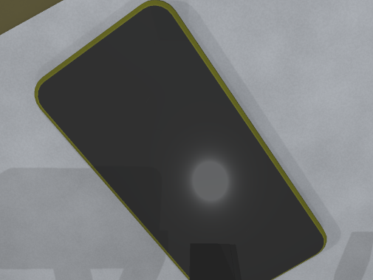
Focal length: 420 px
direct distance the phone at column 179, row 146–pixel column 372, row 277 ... 0.135 metres
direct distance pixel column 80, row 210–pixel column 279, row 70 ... 0.118 metres
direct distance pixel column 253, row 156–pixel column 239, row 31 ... 0.057 metres
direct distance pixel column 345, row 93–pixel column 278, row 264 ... 0.093 metres
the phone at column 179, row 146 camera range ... 0.190 metres
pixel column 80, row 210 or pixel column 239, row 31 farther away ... Pixel column 80, row 210
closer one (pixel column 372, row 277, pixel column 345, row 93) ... Pixel column 345, row 93
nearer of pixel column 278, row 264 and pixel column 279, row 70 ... Pixel column 279, row 70
